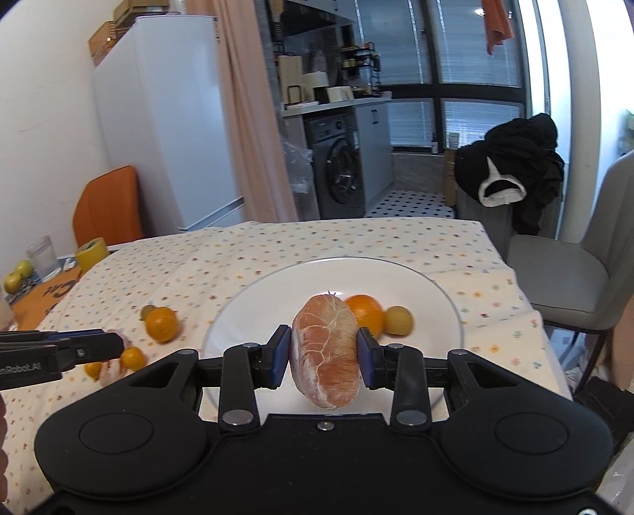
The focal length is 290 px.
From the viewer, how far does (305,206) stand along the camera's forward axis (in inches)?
65.04

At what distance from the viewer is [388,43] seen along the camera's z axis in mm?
2143

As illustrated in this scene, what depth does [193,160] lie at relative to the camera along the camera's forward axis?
99.5 centimetres

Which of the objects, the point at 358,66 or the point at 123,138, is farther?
the point at 358,66

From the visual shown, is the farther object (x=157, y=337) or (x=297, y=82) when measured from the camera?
(x=297, y=82)

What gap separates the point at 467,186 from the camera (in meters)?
0.977

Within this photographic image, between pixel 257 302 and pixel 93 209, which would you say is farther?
pixel 93 209

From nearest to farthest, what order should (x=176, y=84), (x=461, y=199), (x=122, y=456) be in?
(x=122, y=456), (x=176, y=84), (x=461, y=199)

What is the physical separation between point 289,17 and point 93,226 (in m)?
1.638

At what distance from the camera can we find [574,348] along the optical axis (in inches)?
35.81

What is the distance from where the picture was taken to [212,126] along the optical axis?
3.376 feet

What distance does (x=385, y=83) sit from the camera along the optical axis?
2.367 metres

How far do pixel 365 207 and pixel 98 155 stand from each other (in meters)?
1.881

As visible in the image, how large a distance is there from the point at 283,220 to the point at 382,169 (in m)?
1.411

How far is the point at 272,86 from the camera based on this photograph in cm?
123.2

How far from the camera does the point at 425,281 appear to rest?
0.258 meters

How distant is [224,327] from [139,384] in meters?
0.190

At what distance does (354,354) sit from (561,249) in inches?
43.12

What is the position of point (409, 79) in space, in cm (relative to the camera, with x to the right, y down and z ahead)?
(75.4, -166.8, 224.4)

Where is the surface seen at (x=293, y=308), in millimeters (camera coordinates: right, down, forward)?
(-33, 46, 292)

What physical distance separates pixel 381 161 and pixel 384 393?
8.120 ft

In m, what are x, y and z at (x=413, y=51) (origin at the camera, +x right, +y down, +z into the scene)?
(0.780, -1.886, 2.071)

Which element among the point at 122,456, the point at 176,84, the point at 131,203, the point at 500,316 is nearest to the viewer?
the point at 122,456
